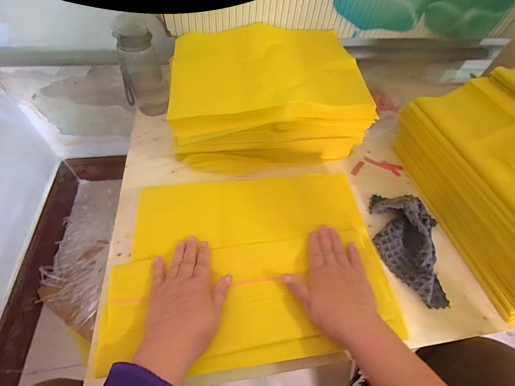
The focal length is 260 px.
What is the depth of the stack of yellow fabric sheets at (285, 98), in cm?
53.8
